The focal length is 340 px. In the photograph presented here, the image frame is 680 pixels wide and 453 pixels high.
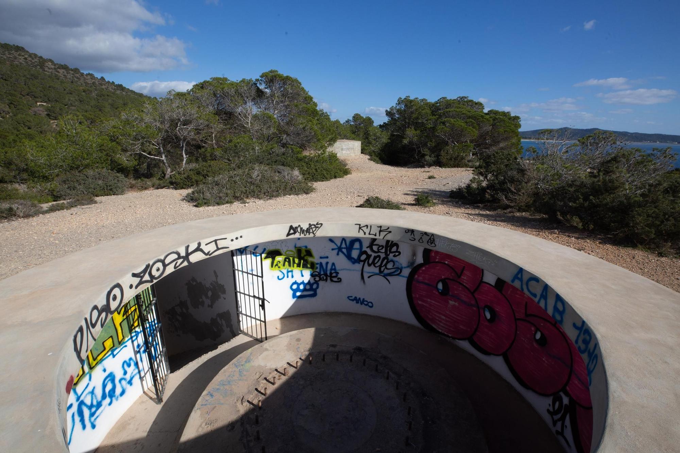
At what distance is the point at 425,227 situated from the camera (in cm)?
685

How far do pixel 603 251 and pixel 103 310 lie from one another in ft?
38.7

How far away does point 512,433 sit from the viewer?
5223mm

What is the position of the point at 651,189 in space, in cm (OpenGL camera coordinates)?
(1004, 118, -1087)

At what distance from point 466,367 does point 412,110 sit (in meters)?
35.3

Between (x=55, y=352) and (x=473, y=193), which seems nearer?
(x=55, y=352)

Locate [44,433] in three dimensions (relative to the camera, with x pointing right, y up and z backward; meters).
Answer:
(-2.18, -1.53, -2.48)

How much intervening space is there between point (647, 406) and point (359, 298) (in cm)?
578

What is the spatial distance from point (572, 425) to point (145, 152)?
82.8 feet

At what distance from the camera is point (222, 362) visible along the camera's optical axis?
22.7ft

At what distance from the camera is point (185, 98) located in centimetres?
2503

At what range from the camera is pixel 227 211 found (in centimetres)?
1478

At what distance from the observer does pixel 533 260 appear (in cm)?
540

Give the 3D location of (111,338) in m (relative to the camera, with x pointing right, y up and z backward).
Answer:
(-3.58, -1.76, -5.27)

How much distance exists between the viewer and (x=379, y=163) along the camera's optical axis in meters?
36.0

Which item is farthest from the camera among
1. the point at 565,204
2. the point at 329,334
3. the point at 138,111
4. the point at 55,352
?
the point at 138,111

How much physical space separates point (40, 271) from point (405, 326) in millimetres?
6760

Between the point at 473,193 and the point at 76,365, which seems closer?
the point at 76,365

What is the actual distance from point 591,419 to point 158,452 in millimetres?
6122

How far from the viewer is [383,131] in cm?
5081

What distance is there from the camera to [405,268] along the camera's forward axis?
7465mm

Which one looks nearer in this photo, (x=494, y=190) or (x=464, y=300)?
(x=464, y=300)

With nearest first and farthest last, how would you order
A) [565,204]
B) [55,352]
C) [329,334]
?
1. [55,352]
2. [329,334]
3. [565,204]
